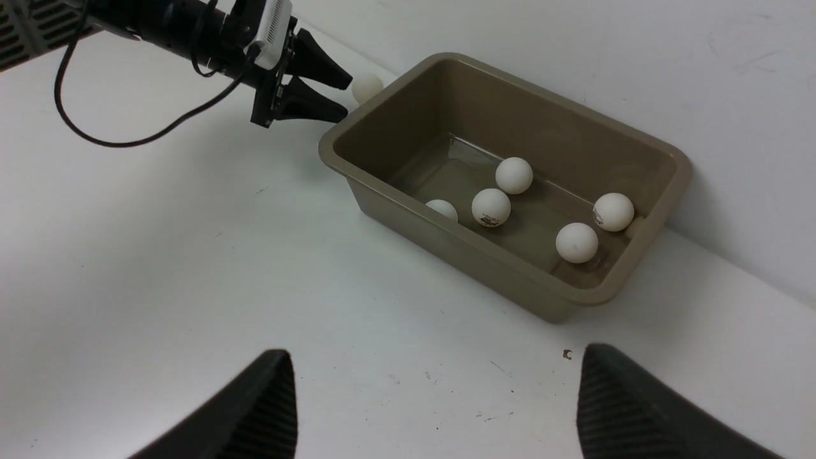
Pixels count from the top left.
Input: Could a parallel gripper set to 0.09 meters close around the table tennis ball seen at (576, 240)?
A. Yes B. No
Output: A.
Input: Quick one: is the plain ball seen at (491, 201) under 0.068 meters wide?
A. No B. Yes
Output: B.
